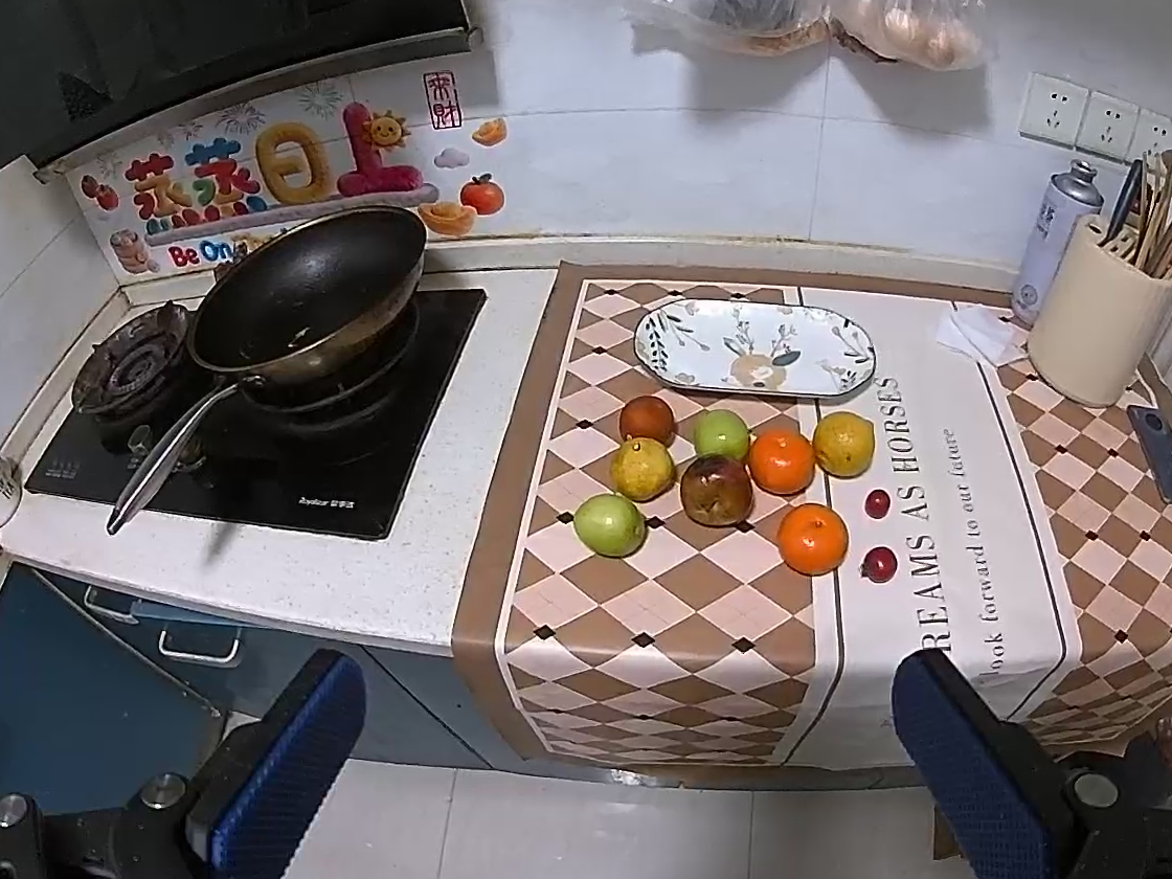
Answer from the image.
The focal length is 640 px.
Q1. For the empty oval floral plate and the checked cloth, which is farther from the camera?
A1. the empty oval floral plate

Q2. Seen from the camera, which is farther off, the black wok or the cream utensil holder?
A2. the black wok

Q3. What is the depth value of the dark red apple, in inches?
A3. 22.1 in

Q4. Sanity check: how long is the empty oval floral plate really, in inches?
A4. 11.4 in

